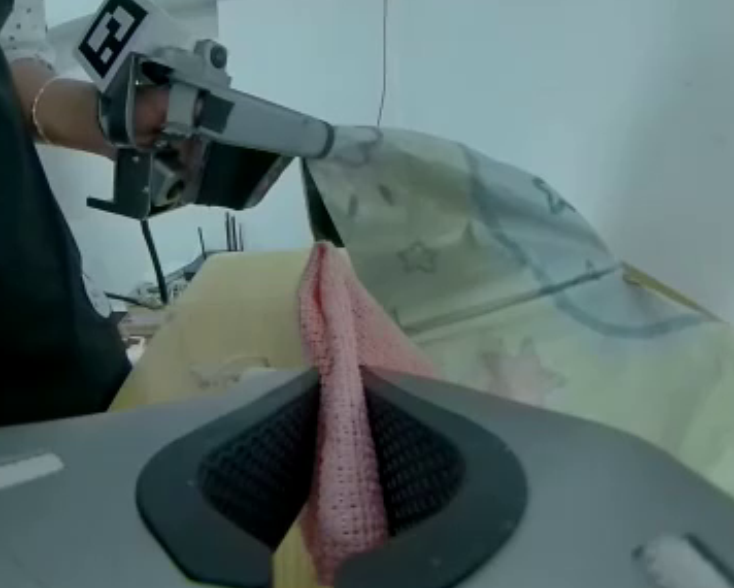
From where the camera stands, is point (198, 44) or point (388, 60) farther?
point (388, 60)

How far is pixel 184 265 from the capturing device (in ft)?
4.03

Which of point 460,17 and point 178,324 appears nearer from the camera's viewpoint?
point 178,324

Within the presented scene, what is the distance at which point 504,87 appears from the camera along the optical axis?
0.56m

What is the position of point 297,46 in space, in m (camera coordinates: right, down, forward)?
(-0.244, -0.889, 0.881)

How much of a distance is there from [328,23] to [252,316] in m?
1.12

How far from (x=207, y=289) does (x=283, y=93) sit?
0.95 m

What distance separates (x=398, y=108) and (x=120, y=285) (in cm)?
158.6

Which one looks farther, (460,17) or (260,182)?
(460,17)

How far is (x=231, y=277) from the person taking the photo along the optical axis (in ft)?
1.34

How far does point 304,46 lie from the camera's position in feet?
2.90

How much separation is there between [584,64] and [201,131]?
0.56 m

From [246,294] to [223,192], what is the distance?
18.8cm

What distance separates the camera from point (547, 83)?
17.65 inches

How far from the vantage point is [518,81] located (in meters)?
0.52

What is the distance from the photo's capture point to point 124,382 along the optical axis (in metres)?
0.26

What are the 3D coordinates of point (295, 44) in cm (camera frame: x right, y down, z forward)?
(-25.1, -89.6, 87.6)

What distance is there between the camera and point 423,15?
79.8cm

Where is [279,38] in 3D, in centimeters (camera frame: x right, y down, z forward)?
(-31.1, -91.3, 85.2)

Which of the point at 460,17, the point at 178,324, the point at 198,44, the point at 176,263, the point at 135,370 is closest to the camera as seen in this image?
the point at 198,44

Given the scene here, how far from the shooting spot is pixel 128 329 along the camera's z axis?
1.26 m

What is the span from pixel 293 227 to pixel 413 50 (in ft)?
2.88

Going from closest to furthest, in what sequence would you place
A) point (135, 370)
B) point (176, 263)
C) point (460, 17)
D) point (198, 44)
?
1. point (198, 44)
2. point (135, 370)
3. point (460, 17)
4. point (176, 263)
